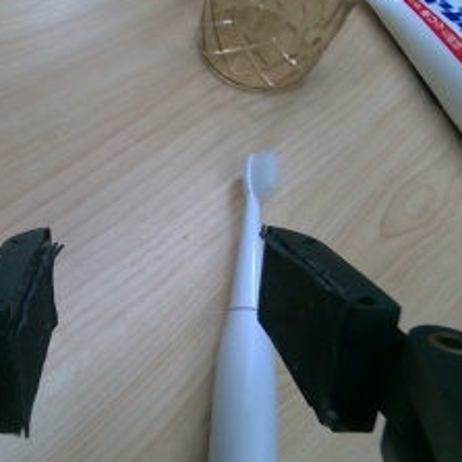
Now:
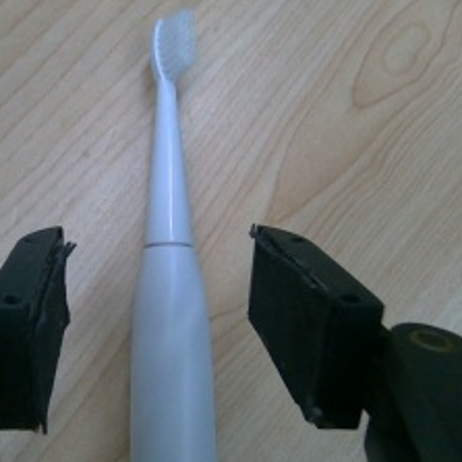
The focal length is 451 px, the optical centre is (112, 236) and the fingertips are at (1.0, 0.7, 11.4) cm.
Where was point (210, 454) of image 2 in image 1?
out of view
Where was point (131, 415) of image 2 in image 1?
[211, 434]
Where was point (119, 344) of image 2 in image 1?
[201, 382]
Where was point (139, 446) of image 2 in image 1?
[218, 457]
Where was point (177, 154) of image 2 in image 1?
[257, 247]
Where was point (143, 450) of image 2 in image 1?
out of view
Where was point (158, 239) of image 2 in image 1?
[240, 304]
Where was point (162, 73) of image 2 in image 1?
[251, 190]
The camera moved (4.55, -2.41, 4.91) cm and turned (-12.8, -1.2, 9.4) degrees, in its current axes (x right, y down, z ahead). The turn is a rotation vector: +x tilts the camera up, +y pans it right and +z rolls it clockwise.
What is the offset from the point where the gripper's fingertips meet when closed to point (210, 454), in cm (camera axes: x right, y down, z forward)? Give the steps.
Same point in image 1: out of view, so can't triangulate
Estimated depth: about 12.8 cm
Right of the camera = (x - centre x) * depth / focal length = (210 - 112) * 12.8 / 451 = 2.8 cm
Down from the camera = (y - centre y) * depth / focal length = (454 - 236) * 12.8 / 451 = 6.2 cm
From the fingertips = (right, down, depth) - fingertips = (2.8, 6.2, 12.8) - (1.0, 0.7, 11.4) = (1.8, 5.5, 1.4) cm
Is that point where the fingertips would close? no
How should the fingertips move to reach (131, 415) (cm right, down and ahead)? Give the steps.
Same point in image 1: (211, 434)
Lens distortion: small
Without the rotation = (211, 434) rotated by (12.8, 1.2, -9.4) degrees = (236, 306)
Disparity in y = 306 - 415 = -109 px
Pixels from centre = 306 - 236 = 70 px
Depth = (focal length * move down - pixels from centre * move ahead) / disparity = (451 * (-2.41) - 70 * 4.91) / (-109) = (-1086.91 - 343.7) / (-109) = -1430.61 / (-109) = 13.1 cm
Right of the camera = (x - centre x) * depth / focal length = (131 - 112) * 13.1 / 451 = 0.6 cm
Down from the camera = (y - centre y) * depth / focal length = (415 - 236) * 13.1 / 451 = 5.2 cm
From the fingertips = (right, down, depth) - fingertips = (0.6, 5.2, 13.1) - (1.0, 0.7, 11.4) = (-0.4, 4.5, 1.7) cm
Is that point where the fingertips would close? no
